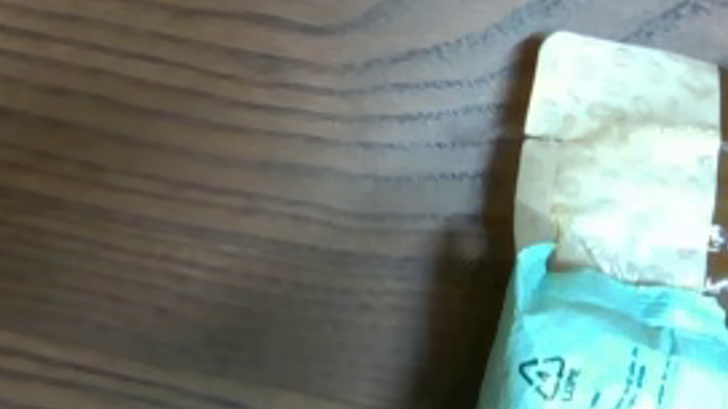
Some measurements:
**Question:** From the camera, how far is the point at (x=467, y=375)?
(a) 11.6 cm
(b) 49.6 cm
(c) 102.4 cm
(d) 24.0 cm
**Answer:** d

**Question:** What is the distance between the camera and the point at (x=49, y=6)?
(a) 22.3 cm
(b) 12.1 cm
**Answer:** a

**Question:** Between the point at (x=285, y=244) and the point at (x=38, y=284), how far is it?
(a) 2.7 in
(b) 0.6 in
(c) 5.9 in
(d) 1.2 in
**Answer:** a

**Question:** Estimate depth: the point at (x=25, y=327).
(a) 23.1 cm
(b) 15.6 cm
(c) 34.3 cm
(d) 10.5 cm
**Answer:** a

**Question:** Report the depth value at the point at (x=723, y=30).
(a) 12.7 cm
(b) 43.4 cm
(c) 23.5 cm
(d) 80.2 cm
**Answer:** c

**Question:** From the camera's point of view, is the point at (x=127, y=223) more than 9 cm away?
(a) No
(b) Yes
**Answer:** b

